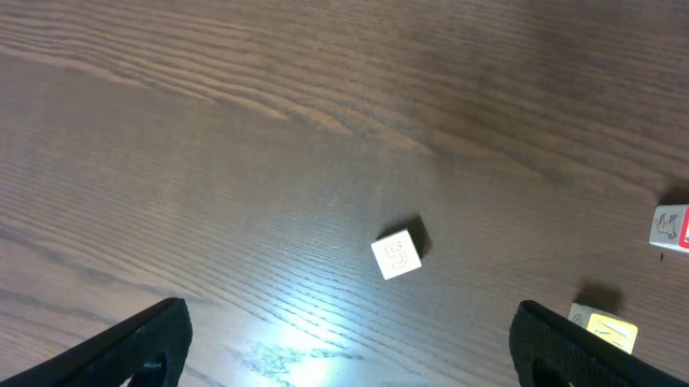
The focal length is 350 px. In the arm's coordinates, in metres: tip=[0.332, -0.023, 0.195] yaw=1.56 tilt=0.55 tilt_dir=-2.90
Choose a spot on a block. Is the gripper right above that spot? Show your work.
Block: pixel (395, 253)
Where the gripper would land: (380, 256)
Offset right in the picture ≈ 0.011 m
Offset up in the picture ≈ 0.002 m
Picture right, in the arm's axes = (cos(yaw), sin(yaw)) = (cos(1.56), sin(1.56)) = (0.011, 1.000)
Picture up, in the arm's axes = (-sin(yaw), cos(yaw)) = (-1.000, 0.011)
Move = offset right × picture right + offset up × picture up = 0.011 × (0.011, 1.000) + 0.002 × (-1.000, 0.011) = (-0.002, 0.011) m
Target = tip + move = (0.332, -0.023) + (-0.002, 0.011) = (0.330, -0.012) m
Distance to move = √((-0.002)² + 0.011²) = 0.011 m
Lined up (within 0.02 m)? 0.011 < 0.02, so yes
